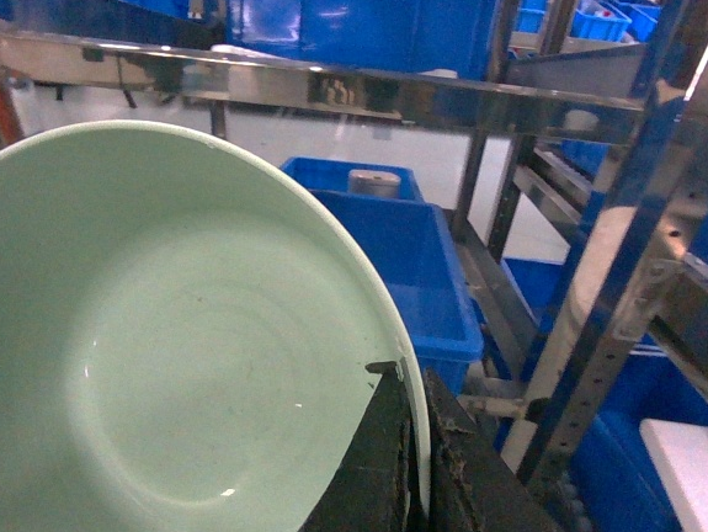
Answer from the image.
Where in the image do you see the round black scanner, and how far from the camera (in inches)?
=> no round black scanner in this image
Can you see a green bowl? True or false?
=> true
